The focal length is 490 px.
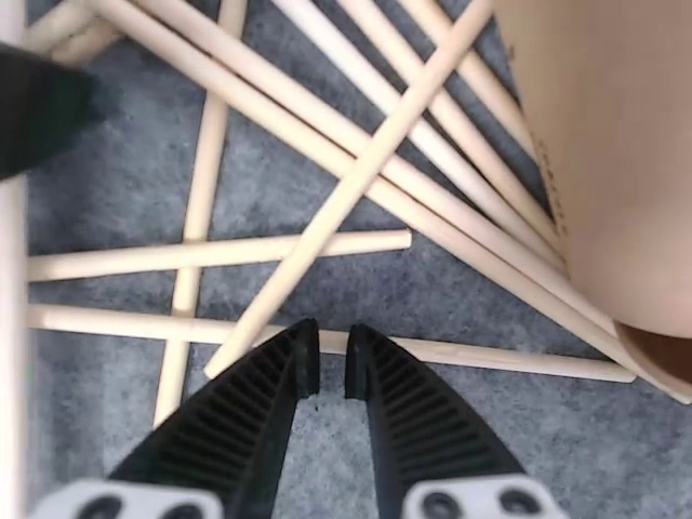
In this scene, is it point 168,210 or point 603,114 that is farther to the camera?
point 168,210

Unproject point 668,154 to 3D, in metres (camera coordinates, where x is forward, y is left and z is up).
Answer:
(0.075, -0.048, 0.016)

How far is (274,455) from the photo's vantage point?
94 mm

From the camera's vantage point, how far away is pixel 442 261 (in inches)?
5.09

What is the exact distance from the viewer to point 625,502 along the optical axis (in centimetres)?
15.0

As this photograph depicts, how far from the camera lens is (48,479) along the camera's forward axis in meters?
0.128

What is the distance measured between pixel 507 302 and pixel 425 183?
42 mm

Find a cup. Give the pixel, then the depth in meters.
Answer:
(604, 141), 0.082 meters

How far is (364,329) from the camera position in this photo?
0.394 ft

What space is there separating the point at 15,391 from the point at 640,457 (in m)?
0.171

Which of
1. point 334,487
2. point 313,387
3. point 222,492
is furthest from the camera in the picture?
point 334,487

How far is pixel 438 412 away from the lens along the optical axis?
0.093 metres

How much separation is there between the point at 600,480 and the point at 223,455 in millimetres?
121

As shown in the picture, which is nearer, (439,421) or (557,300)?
(439,421)

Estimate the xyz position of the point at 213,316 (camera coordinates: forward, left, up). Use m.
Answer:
(0.125, 0.037, -0.014)

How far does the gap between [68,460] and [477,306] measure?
0.115 m

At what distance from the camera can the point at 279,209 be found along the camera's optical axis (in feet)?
0.398

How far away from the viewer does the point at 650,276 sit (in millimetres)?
89
